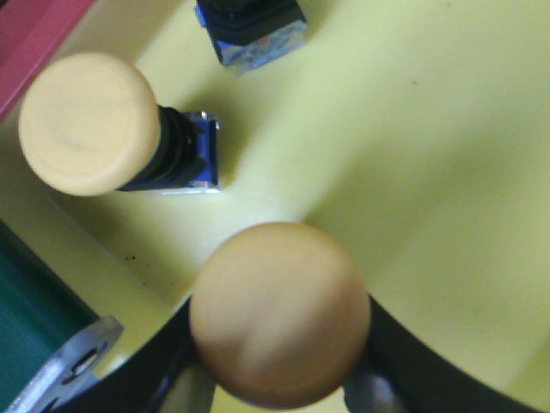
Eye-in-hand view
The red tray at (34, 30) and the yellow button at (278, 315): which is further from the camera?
The red tray.

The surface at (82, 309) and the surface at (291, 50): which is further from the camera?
The surface at (291, 50).

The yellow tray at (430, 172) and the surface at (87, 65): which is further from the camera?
The yellow tray at (430, 172).

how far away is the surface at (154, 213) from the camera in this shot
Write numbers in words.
Seven inches.

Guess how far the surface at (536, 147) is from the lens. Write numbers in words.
Six inches.

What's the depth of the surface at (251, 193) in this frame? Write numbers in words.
Seven inches.

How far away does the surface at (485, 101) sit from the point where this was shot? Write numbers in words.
Seven inches.

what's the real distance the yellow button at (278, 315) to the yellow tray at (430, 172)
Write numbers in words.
Four inches.

